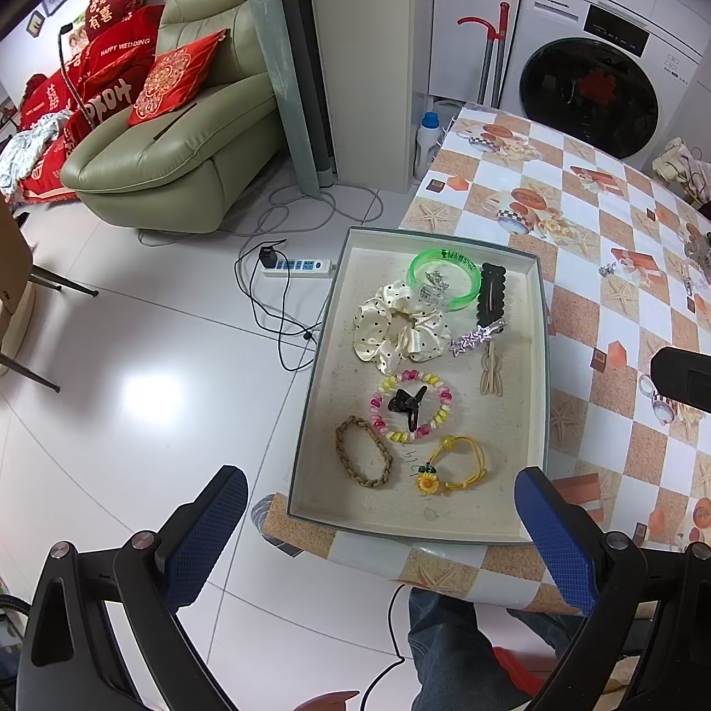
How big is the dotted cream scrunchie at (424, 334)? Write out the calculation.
Real size ≈ 7.2 cm
Edge pixels: (381, 287), (409, 358)
Size in the image = √((409 - 381)² + (358 - 287)²) = 76 px
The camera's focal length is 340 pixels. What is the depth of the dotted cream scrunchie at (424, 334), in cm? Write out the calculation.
Distance = focal length × real size / size in the image = 340 × 7.2 / 76 = 32.2 cm
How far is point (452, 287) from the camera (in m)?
0.346
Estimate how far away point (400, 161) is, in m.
0.975
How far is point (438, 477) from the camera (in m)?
0.285
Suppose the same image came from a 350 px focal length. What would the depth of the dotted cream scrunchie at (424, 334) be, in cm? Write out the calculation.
Distance = focal length × real size / size in the image = 350 × 7.2 / 76 = 33.2 cm
